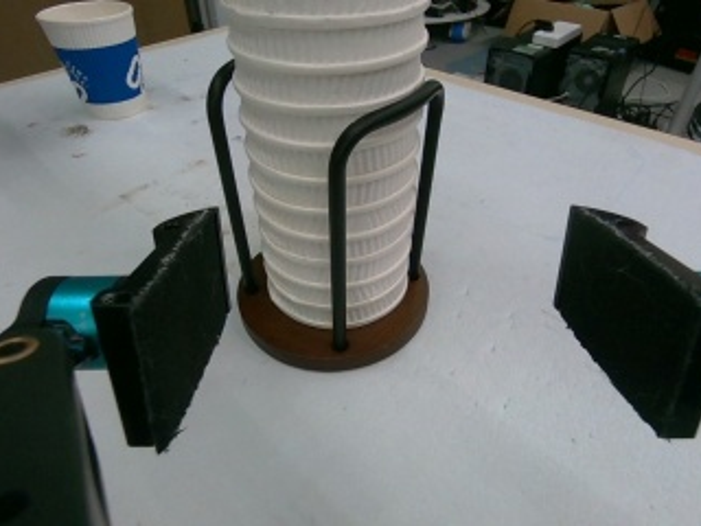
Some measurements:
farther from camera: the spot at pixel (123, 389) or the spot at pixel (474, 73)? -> The spot at pixel (474, 73).
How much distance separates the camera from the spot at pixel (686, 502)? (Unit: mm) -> 187 millimeters.
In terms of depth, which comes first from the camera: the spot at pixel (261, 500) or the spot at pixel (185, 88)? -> The spot at pixel (261, 500).
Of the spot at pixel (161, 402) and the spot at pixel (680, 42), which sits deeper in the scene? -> The spot at pixel (680, 42).
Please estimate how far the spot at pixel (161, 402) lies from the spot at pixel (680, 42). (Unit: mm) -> 3060 millimeters.
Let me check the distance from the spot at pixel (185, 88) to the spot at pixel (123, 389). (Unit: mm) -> 525 millimeters.
